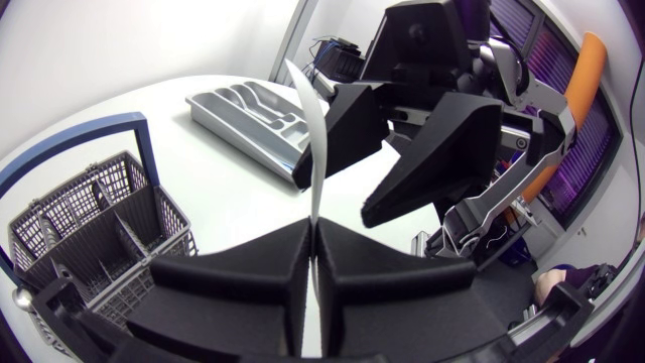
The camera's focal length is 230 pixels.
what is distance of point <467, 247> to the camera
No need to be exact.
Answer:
32 cm
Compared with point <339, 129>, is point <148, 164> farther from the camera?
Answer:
yes
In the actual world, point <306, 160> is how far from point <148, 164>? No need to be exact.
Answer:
17 cm
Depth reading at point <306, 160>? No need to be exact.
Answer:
13 cm
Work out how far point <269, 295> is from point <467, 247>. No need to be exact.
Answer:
41 cm
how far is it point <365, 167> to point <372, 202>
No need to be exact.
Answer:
58 cm
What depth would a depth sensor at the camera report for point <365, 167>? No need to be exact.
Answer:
65 cm
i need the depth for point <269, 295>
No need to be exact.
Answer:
4 cm
